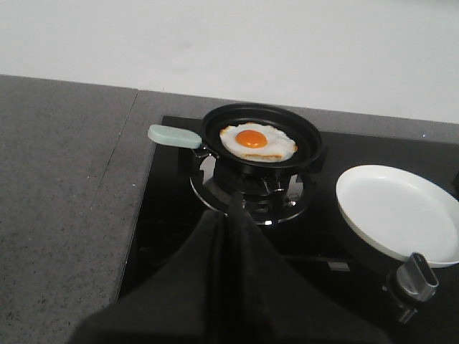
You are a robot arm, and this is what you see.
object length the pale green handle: 6.2 centimeters
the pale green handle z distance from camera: 38.0 centimeters
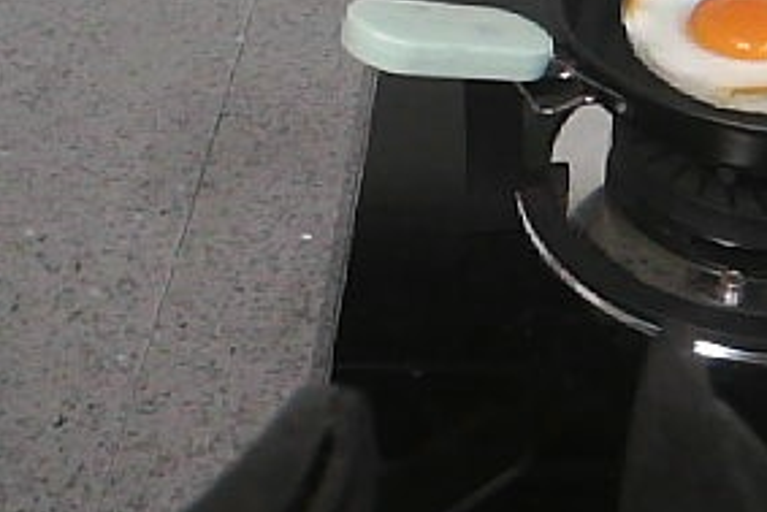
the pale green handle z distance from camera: 36.3 centimeters
